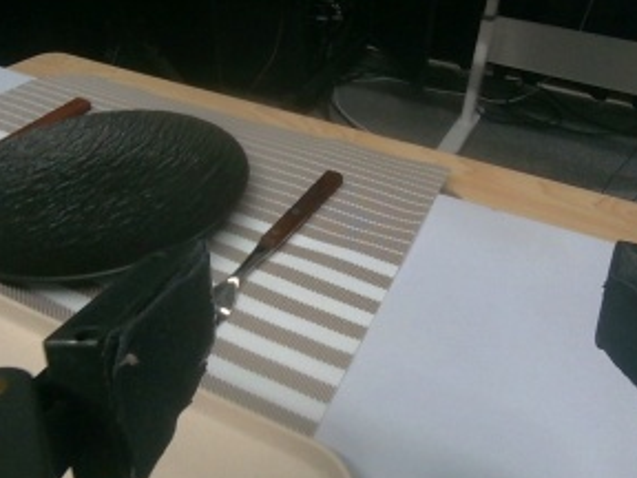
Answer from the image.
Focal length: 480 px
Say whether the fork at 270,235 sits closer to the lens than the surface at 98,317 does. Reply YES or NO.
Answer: NO
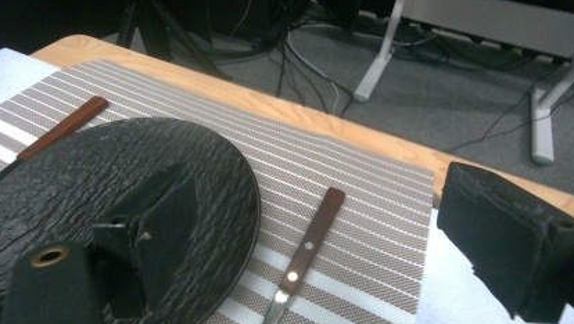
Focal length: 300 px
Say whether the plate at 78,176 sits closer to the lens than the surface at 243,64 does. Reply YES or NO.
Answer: YES
